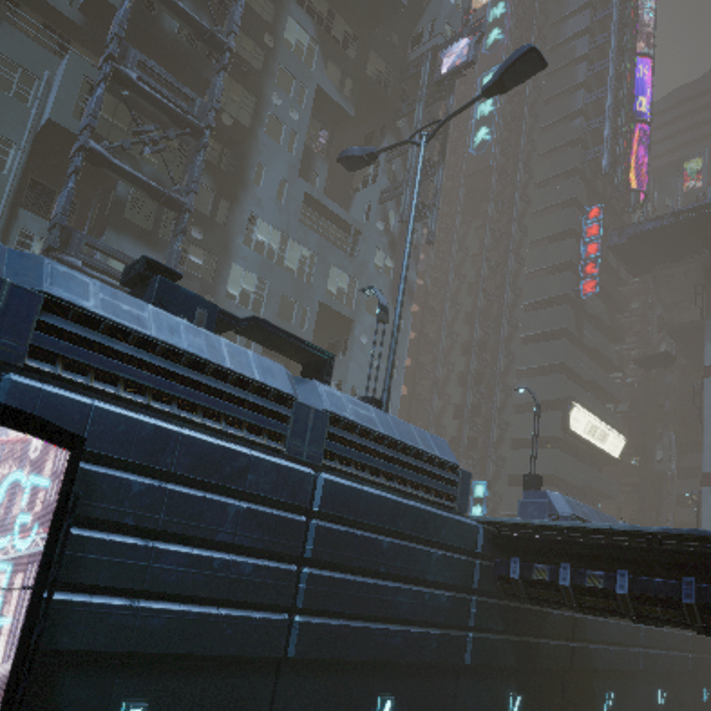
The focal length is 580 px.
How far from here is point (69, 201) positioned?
66.9ft

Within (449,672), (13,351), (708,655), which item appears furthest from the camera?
(708,655)

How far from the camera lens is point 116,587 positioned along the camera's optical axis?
8174 mm

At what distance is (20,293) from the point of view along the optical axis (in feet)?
27.3

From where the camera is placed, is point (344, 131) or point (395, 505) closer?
point (395, 505)

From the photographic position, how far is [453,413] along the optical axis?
52439 millimetres

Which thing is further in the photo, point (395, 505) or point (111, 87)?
point (111, 87)

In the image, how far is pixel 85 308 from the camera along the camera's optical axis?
9.06 meters

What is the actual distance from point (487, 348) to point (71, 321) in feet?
151

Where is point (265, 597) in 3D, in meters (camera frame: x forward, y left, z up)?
(10.02, 1.66, -4.46)

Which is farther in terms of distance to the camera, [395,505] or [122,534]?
[395,505]

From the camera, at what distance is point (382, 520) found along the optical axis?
1256 cm

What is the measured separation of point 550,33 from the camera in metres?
61.7

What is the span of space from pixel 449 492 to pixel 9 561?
10581mm

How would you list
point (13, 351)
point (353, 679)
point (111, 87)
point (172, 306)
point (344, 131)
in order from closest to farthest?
point (13, 351) < point (353, 679) < point (172, 306) < point (111, 87) < point (344, 131)

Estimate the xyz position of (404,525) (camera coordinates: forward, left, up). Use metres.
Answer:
(13.06, -1.11, -3.98)

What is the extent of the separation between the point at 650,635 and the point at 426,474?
15106 mm

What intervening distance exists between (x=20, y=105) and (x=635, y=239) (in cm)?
4692

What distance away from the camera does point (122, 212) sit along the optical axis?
75.7 feet

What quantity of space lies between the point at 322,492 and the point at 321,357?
5.57m

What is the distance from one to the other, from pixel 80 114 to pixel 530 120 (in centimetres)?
4700

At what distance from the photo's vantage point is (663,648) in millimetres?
23631

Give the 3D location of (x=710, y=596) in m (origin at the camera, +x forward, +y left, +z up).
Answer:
(11.96, -7.36, -5.07)
